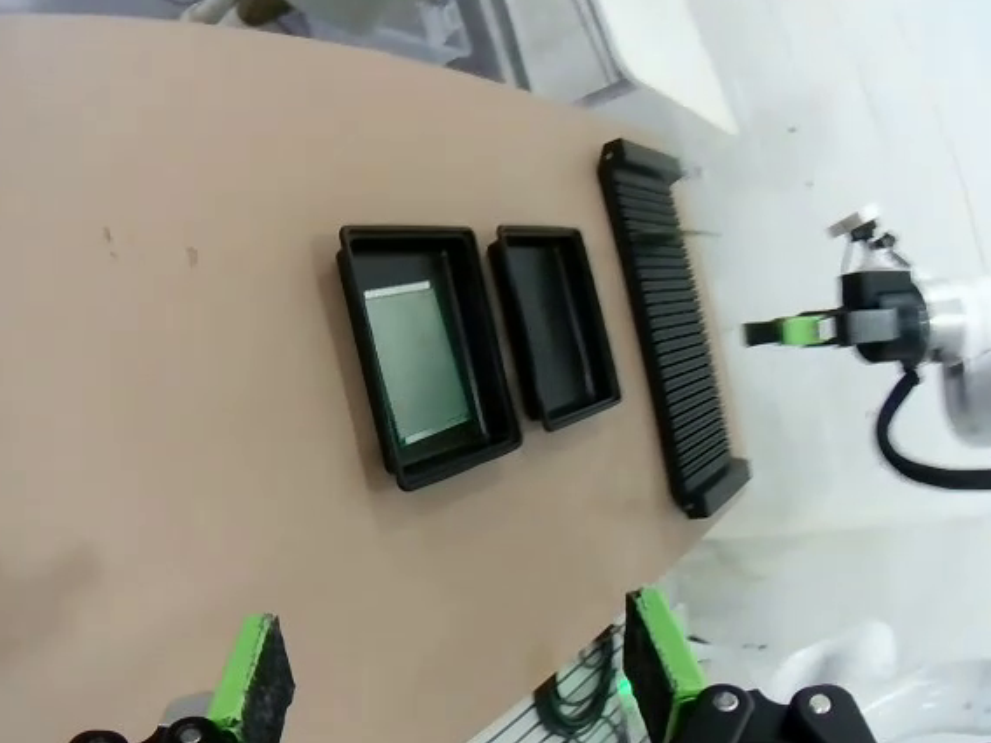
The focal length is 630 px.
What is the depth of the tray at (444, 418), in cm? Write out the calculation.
Real span ≈ 18.5 cm
Opposite edges: (401, 228), (457, 473)
Apparent span = √((457 − 401)² + (473 − 228)²) = 251 px
Distance = focal length × real span ÷ apparent span = 630 × 18.5 ÷ 251 = 46.4 cm
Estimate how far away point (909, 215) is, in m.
1.35
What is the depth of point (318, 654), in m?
0.39
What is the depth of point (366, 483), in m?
0.43
